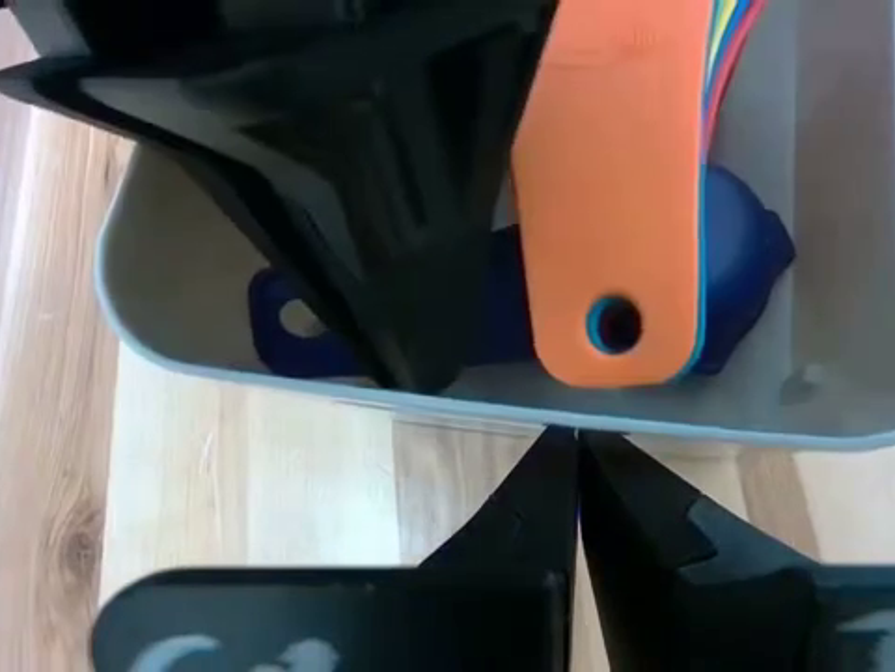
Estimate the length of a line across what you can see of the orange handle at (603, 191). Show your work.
Real span ≈ 2.7 cm
Endpoints: (515, 188), (698, 195)
Span in pixels = √((698 - 515)² + (195 - 188)²) = 183 px
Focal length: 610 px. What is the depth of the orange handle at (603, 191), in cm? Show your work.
Distance = focal length · real span / span in pixels = 610 · 2.7 / 183 = 9.0 cm
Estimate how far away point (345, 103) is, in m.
0.069
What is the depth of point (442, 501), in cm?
16.0
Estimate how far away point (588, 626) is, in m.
0.147
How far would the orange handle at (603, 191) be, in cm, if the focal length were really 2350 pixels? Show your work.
Distance = focal length · real span / span in pixels = 2350 · 2.7 / 183 = 34.7 cm
